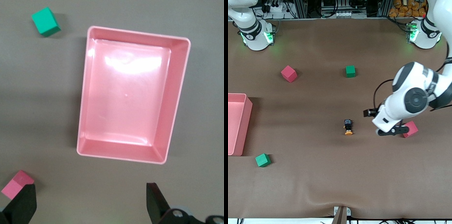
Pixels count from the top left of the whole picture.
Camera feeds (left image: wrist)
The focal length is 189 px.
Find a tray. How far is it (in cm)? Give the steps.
Location: (176, 95)
Edge pixels: (123, 160), (140, 32)
Size in the image = √((140 - 123)² + (160 - 32)²) = 129 px
True size ≈ 32.4 cm
Distance = focal length · true size / size in the image = 189 · 32.4 / 129 = 47.5 cm
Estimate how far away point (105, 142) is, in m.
0.59
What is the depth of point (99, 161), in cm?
61.2
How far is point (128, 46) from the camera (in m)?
0.53
